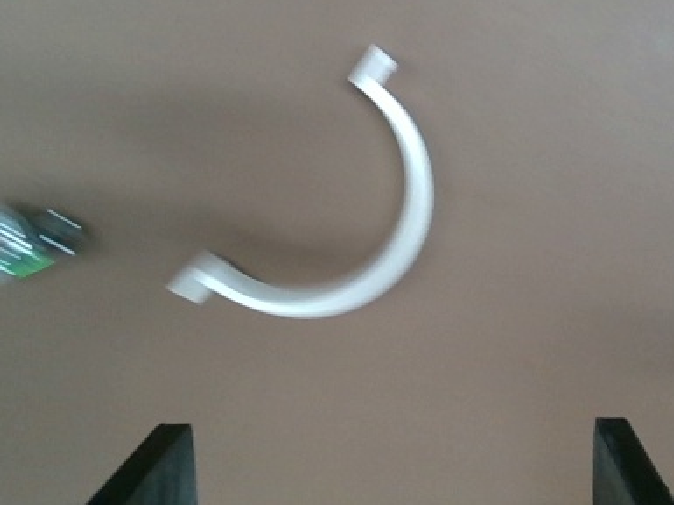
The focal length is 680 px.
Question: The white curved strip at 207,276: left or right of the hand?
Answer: Left.

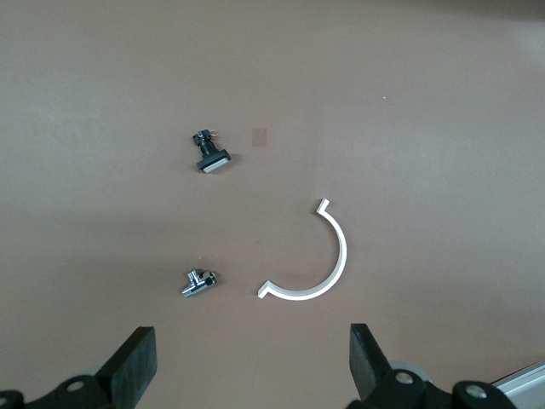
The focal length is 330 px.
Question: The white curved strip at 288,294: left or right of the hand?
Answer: Right.

